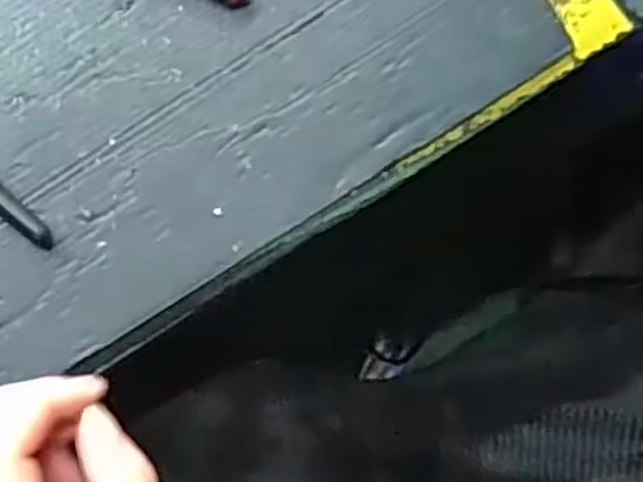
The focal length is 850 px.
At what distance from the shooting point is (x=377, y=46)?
13.86 inches

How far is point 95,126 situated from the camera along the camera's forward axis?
13.12 inches

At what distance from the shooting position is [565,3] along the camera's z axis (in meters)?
0.371

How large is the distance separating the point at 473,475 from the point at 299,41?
0.243 meters

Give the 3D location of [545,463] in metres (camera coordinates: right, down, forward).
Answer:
(0.108, 0.113, 0.460)

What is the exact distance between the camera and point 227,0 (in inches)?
13.65

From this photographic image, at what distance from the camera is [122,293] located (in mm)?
326

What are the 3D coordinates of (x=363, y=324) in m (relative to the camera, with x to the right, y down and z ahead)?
(0.042, 0.095, 0.992)

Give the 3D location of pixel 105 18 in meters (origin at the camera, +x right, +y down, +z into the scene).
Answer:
(-0.086, -0.088, 0.339)

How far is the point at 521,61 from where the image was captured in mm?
360

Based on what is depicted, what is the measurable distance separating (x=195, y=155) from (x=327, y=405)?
0.213 metres

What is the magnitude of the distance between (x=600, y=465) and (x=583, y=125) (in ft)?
1.731

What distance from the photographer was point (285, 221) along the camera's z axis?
343mm

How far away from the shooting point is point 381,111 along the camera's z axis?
34.9 cm

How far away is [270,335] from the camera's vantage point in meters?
0.992

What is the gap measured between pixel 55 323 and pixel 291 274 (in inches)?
26.47

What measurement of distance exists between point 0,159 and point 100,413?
11.6 centimetres
